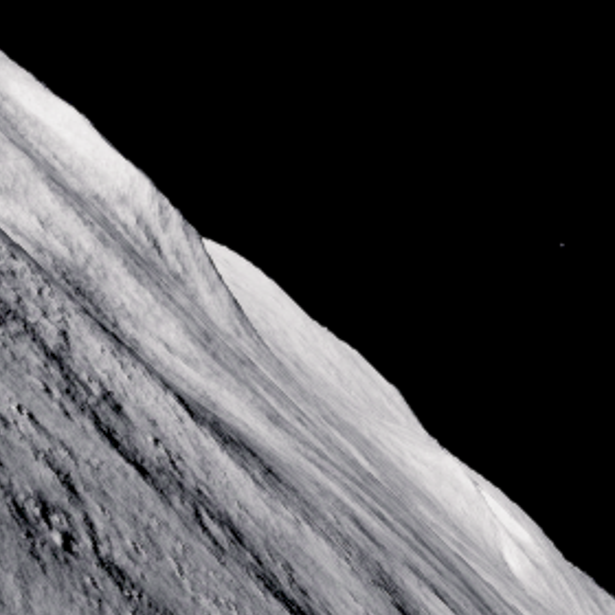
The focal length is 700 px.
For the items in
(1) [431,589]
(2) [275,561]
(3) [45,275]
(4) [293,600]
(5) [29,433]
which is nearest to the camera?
(5) [29,433]

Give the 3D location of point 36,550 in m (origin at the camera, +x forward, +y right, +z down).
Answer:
(15.73, -5.86, 5.11)

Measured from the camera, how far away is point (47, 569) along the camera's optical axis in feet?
50.4

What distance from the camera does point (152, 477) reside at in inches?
1154

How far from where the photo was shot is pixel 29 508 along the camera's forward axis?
56.7 feet

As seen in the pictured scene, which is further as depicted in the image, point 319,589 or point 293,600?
point 319,589

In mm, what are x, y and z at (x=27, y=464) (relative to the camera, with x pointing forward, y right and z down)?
(19776, -7716, 4189)

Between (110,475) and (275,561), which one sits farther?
(275,561)

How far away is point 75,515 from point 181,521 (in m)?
8.11

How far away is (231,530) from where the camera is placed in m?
32.1

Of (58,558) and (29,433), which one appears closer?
(58,558)

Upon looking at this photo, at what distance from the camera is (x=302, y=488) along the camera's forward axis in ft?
207

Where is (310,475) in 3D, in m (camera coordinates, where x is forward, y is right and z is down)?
(82.88, 0.17, 18.58)

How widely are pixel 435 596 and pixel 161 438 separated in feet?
137

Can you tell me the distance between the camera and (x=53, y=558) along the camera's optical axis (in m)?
16.0

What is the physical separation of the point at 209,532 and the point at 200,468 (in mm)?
9122

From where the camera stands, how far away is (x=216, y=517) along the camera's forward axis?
105ft

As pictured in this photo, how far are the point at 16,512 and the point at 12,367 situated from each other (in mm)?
12099

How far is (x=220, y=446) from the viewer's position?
4738 cm

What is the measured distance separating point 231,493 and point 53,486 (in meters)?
19.7

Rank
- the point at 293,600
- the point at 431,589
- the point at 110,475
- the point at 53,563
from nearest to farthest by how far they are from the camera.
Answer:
the point at 53,563
the point at 110,475
the point at 293,600
the point at 431,589

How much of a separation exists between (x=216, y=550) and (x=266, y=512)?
14.5 m

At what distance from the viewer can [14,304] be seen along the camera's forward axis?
3600cm
